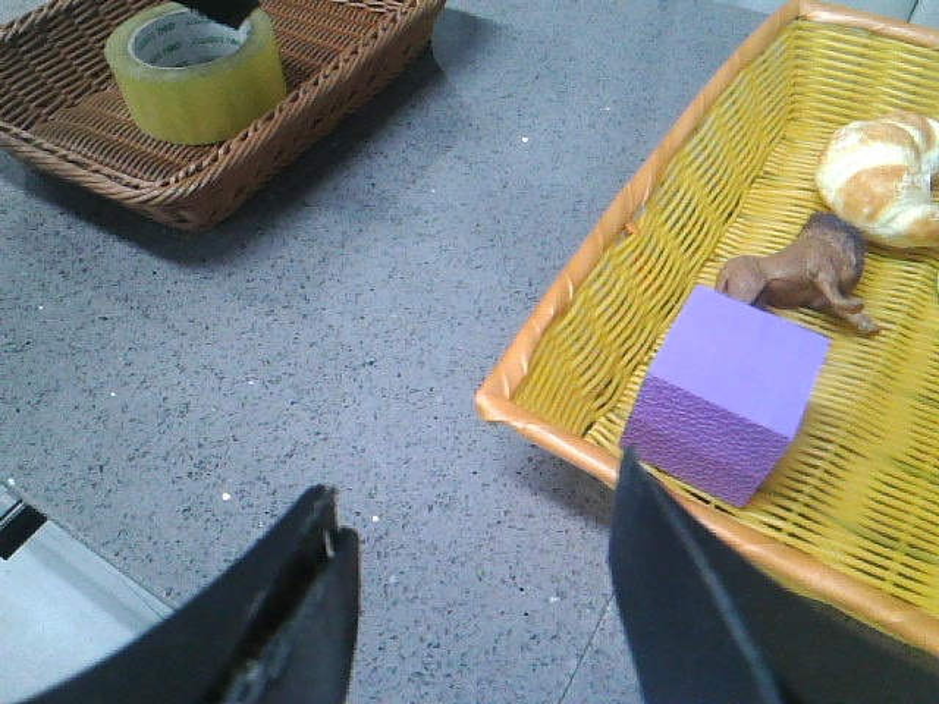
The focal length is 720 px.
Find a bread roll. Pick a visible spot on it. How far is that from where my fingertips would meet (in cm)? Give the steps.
Where the fingertips would meet: at (483, 533), depth ≈ 11.7 cm
Bread roll: at (881, 176), depth ≈ 40.3 cm
Ahead = object depth - fingertip depth = 40.3 - 11.7 = 28.6 cm
Right of the fingertips ≈ 22.7 cm
Down from the fingertips ≈ -11.9 cm
Distance = √(ahead² + right² + down²) = √(28.6² + 22.7² + (-11.9)²) = 38.4 cm
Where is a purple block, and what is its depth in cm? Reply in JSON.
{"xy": [728, 390], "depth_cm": 28.9}
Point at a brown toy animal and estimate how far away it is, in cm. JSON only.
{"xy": [801, 270], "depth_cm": 38.4}
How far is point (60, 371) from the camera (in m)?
0.398
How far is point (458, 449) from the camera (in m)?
0.360
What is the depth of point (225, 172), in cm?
40.6
